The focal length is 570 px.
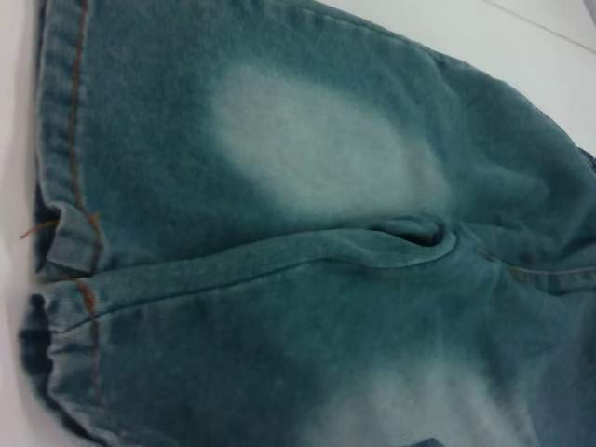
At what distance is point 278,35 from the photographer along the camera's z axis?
33.0 centimetres

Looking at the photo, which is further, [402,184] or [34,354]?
[402,184]

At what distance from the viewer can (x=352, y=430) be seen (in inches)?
9.94

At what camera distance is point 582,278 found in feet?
1.36

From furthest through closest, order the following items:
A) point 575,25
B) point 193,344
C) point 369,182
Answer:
point 575,25
point 369,182
point 193,344

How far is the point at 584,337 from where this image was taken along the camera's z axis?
0.41 meters

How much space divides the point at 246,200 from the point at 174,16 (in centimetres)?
9.8

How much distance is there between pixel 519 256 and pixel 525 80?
10.35 inches

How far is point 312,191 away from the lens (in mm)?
299

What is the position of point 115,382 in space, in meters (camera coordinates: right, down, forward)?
(-0.059, 0.053, 0.192)

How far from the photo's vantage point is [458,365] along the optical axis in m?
0.32

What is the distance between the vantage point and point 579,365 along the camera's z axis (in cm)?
39.5

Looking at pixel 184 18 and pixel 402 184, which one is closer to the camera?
pixel 184 18

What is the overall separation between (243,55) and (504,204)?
0.21 m

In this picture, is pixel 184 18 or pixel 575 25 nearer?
pixel 184 18

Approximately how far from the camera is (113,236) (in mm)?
207

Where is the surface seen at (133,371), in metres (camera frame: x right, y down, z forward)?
(-0.055, 0.050, 0.197)

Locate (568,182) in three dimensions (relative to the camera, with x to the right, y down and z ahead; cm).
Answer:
(20.0, -3.2, 41.4)

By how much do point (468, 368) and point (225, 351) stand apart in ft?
0.53

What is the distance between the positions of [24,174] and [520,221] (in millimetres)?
323

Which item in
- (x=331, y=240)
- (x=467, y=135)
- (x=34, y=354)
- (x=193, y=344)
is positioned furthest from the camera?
(x=467, y=135)

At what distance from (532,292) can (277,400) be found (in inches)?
7.90

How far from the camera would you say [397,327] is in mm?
293
